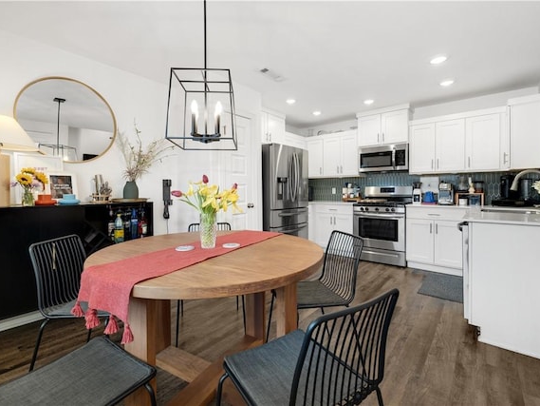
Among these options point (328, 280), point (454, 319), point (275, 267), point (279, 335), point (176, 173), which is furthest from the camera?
point (176, 173)

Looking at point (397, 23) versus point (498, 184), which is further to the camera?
point (498, 184)

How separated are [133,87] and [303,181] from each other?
2944mm

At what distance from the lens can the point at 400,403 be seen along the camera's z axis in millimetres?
1506

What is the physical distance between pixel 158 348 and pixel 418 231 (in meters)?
3.75

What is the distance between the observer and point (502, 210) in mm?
3357

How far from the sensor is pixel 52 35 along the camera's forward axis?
233 cm

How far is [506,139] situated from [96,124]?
4.97 metres

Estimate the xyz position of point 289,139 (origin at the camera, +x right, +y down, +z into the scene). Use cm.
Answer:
(37, -120, 511)

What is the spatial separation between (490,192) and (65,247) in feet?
16.8

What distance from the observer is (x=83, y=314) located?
1207 millimetres

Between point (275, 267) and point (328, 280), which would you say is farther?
point (328, 280)

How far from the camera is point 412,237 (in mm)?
4095

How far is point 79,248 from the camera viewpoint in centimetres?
186

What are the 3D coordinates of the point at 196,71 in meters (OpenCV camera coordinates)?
(-0.86, -1.53, 3.14)

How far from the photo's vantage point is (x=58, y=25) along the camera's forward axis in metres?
2.19

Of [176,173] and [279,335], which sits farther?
[176,173]

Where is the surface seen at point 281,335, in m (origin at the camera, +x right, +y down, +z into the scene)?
(0.06, 0.71, 1.46)

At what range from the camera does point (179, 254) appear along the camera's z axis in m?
1.46

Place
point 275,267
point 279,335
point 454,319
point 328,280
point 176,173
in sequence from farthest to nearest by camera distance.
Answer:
point 176,173 > point 454,319 > point 328,280 > point 279,335 > point 275,267

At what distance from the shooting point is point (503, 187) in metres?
3.74

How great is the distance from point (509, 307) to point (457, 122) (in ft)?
9.32

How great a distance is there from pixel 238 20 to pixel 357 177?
376cm
